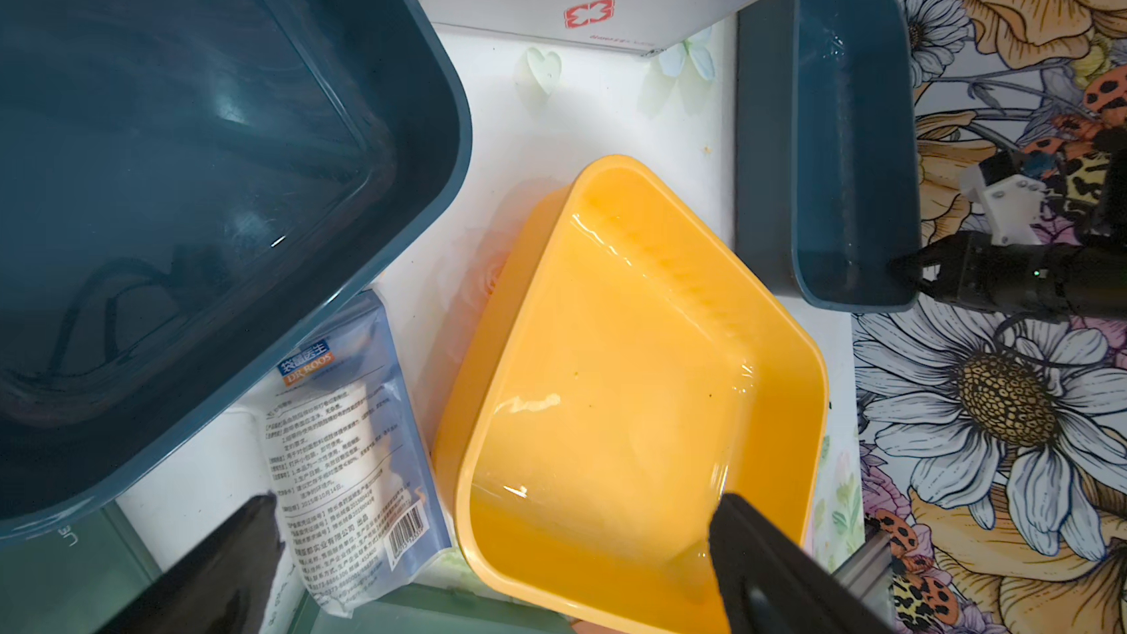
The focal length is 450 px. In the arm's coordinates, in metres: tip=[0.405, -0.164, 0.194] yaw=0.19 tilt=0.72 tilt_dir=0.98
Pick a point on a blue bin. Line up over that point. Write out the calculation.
Blue bin: pixel (175, 116)
Spot straight below the gripper: (339, 381)
Gap right in the image ≈ -0.071 m
Gap up in the image ≈ 0.124 m
Image right, in the arm's axes = (cos(yaw), sin(yaw)) = (cos(0.19), sin(0.19)) = (0.982, 0.189)
Image up, in the arm's axes = (-sin(yaw), cos(yaw)) = (-0.189, 0.982)
Move = gap right × image right + gap up × image up = -0.071 × (0.982, 0.189) + 0.124 × (-0.189, 0.982) = (-0.093, 0.108) m
Target = tip + move = (0.405, -0.164) + (-0.093, 0.108) = (0.312, -0.056) m
Length of the move = √((-0.093)² + 0.108²) = 0.143 m
Lined up to begin with (within 0.02 m)? 0.143 ≥ 0.02, so no
